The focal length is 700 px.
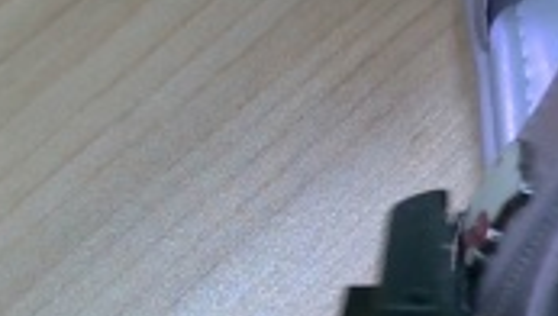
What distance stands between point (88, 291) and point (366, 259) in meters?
0.06

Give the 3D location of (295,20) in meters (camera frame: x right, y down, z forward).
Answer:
(0.004, -0.029, 0.153)

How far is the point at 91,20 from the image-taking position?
16.3cm

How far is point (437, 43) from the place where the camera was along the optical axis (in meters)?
0.14

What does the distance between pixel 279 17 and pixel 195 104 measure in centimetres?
2.5

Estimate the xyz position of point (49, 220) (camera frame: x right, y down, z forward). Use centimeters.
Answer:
(-4.4, 1.3, 15.2)

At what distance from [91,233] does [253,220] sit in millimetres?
32

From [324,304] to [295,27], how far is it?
0.06 meters

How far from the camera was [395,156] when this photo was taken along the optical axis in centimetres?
14.0

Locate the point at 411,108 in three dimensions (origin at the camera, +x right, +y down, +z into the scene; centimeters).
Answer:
(2.7, -1.0, 14.2)

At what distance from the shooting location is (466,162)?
0.14m

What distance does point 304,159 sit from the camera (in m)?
0.14

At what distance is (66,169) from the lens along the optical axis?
15.5cm

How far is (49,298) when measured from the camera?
14.8 centimetres

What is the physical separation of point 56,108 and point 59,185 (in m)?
0.02

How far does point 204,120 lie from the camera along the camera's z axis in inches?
5.95

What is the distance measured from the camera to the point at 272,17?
154 mm

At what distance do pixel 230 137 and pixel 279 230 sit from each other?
0.073 feet
